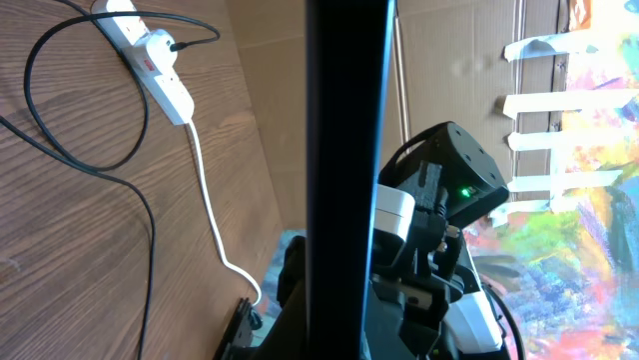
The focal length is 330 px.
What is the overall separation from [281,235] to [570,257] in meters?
0.975

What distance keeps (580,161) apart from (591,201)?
0.150 metres

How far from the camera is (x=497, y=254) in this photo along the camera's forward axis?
1099mm

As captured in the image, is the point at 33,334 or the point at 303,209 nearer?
the point at 33,334

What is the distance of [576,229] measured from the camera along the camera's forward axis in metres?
1.038

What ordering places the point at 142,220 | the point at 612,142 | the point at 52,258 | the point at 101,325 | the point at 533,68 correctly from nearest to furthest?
the point at 52,258 < the point at 101,325 < the point at 142,220 < the point at 533,68 < the point at 612,142

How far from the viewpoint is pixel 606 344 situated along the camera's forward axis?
1205mm

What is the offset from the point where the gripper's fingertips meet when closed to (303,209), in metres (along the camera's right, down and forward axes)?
(-0.057, 0.062, 0.993)

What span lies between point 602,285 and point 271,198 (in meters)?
1.176

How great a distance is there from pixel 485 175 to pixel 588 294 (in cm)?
129.5

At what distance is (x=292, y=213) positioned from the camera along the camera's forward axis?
109.9 centimetres

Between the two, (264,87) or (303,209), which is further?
(303,209)

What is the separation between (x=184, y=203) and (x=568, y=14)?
0.996 meters

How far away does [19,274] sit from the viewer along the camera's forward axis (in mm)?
297

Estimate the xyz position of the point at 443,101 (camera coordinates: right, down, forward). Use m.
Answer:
(0.347, -0.222, 0.911)

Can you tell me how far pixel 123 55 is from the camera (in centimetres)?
45.6

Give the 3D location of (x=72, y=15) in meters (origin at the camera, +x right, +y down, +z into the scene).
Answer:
(-0.298, -0.198, 0.386)

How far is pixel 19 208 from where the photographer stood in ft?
0.997

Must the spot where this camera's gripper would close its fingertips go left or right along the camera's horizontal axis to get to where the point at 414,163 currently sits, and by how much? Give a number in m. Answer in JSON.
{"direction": "right", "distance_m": 0.069}

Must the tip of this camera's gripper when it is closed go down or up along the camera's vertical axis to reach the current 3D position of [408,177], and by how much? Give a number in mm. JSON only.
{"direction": "up", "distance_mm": 36}

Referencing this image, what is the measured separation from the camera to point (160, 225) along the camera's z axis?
49.7 cm

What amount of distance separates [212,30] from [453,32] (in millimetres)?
606

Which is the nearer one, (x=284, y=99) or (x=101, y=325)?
(x=101, y=325)

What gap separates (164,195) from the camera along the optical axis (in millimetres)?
513

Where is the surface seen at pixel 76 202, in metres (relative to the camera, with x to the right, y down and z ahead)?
(-0.275, 0.025, 0.362)

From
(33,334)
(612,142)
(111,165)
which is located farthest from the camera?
(612,142)

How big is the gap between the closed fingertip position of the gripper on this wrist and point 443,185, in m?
0.159
